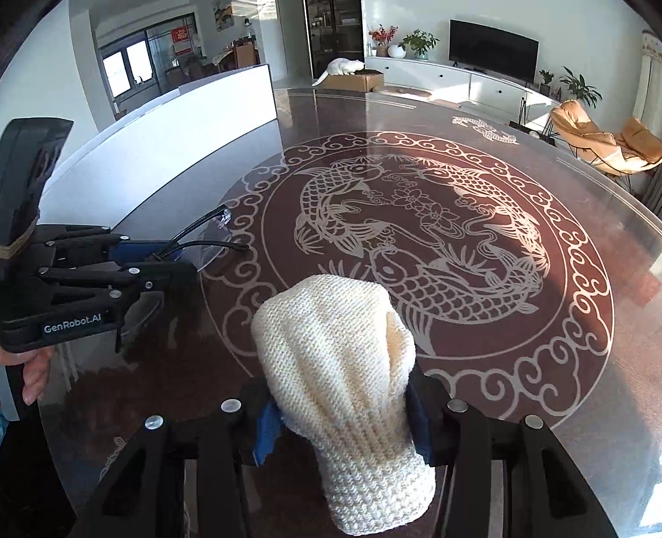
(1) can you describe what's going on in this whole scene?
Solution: a gripper is holding a cream knitted item over a shiny dark table decorated with a fish design. another black gripper is off to the left with a hand near it. behind the table is a bright living room with a tv, plants and a tan chair.
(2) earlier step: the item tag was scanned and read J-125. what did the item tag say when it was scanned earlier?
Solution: it said J-125
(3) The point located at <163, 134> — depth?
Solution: 9.8 inches
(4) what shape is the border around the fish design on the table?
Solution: it's a round, circular border.
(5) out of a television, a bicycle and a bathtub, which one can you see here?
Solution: television
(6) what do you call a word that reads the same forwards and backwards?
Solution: it's called a palindrome.
